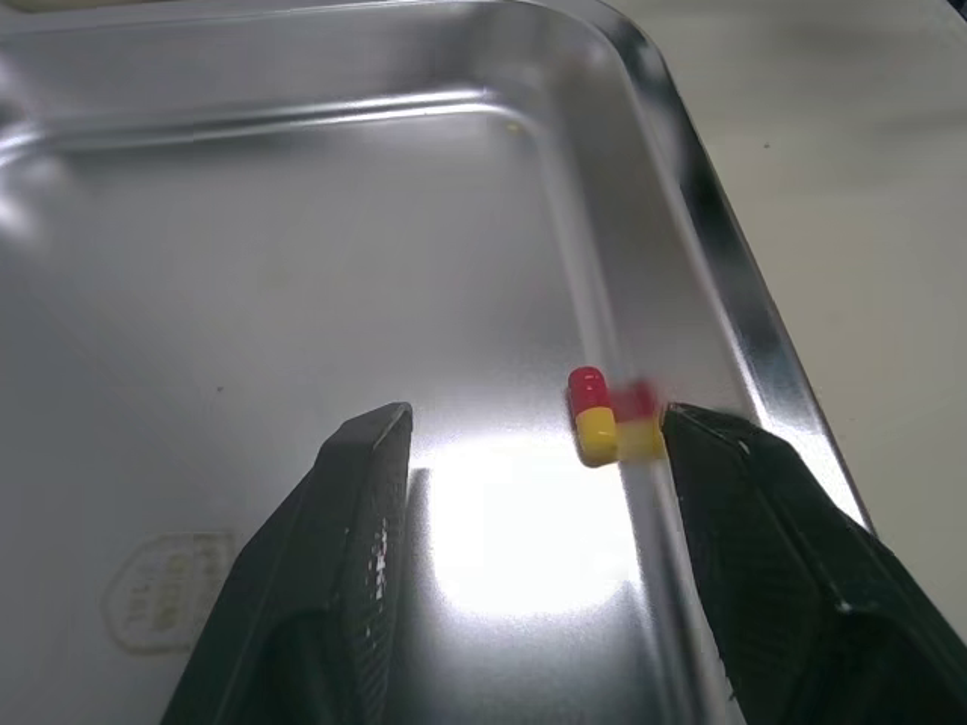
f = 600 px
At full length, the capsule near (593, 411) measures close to 0.02 m.
